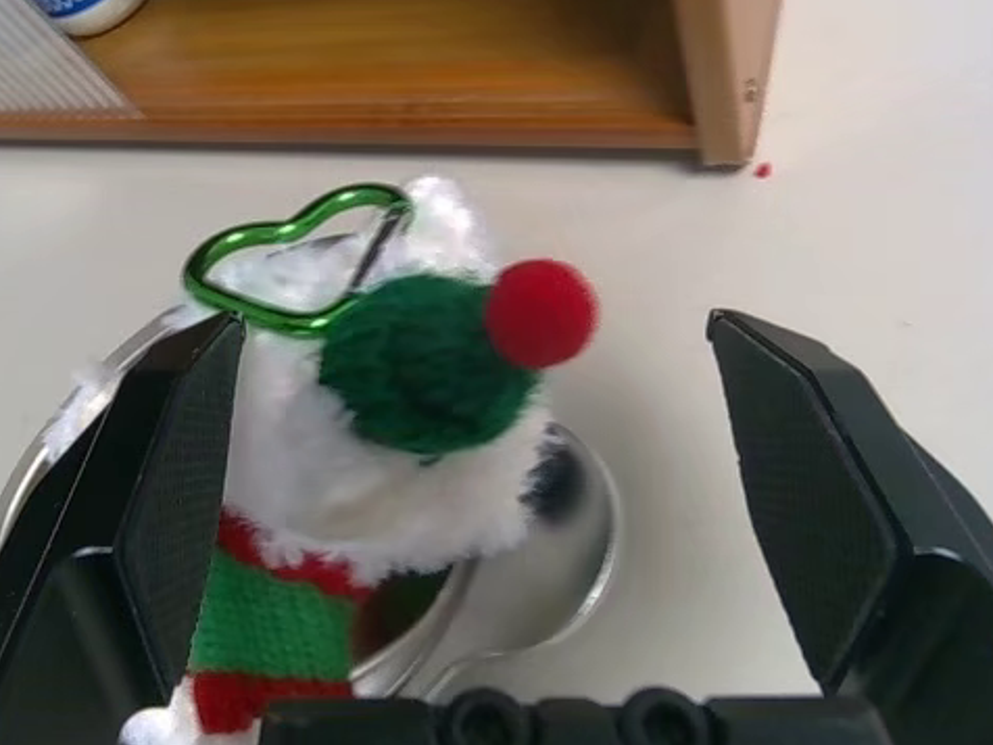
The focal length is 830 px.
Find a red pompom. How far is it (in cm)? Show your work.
Pixel: (541, 303)
Edge pixels: (540, 259), (540, 368)
Span in pixels = 368 − 259 = 109 px
Physical span ≈ 1.6 cm
Distance = focal length × physical span ÷ span in pixels = 830 × 1.6 ÷ 109 = 12.2 cm
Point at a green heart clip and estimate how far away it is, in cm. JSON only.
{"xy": [366, 195], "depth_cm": 14.1}
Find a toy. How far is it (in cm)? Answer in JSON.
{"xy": [389, 399], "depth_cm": 13.2}
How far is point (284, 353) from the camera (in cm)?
14.3
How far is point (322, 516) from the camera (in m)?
0.145
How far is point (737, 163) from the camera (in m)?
0.216
